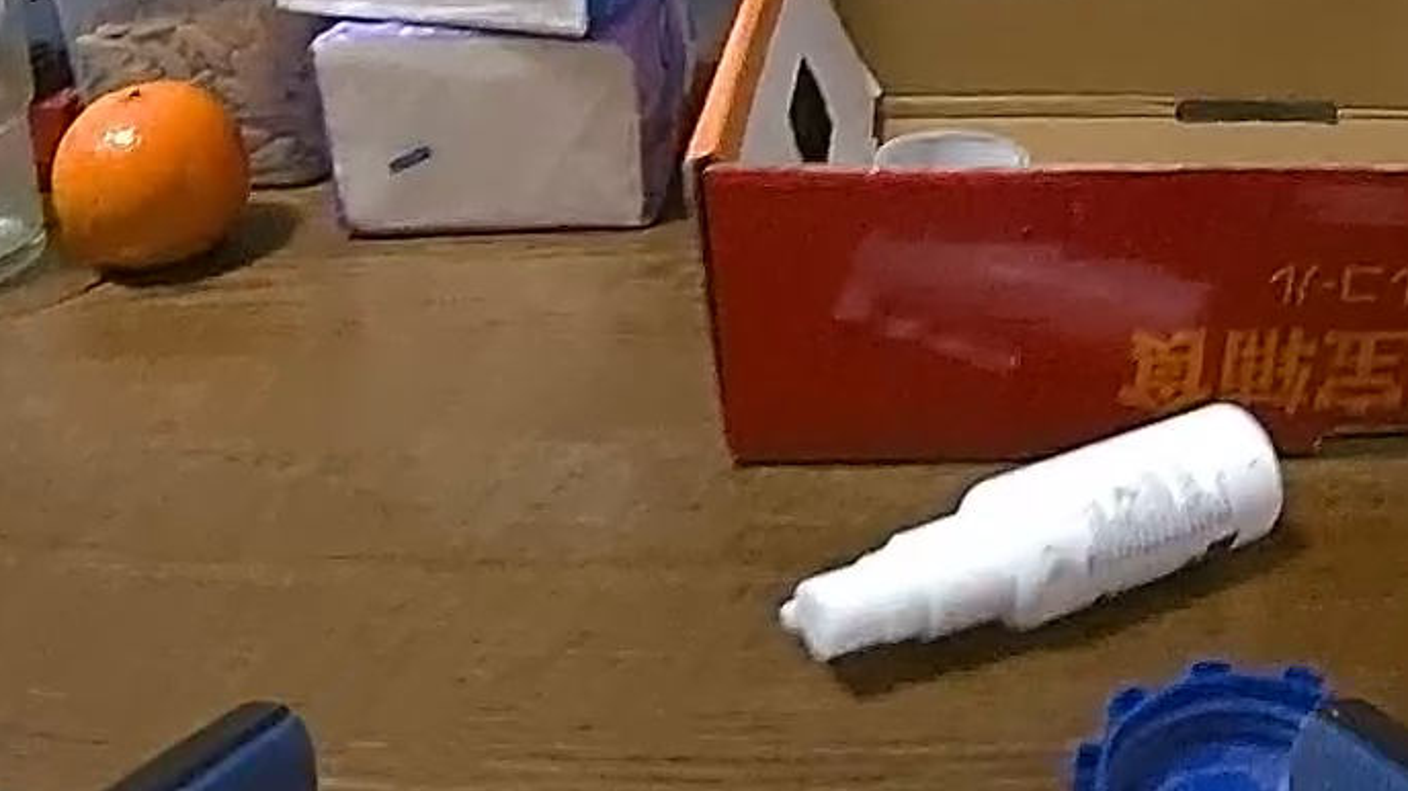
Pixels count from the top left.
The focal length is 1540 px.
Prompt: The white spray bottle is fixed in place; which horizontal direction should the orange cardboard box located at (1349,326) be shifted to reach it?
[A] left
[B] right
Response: A

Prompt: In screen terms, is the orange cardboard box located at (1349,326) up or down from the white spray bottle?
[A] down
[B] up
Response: B

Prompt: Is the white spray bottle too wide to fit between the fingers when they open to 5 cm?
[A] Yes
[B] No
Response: B

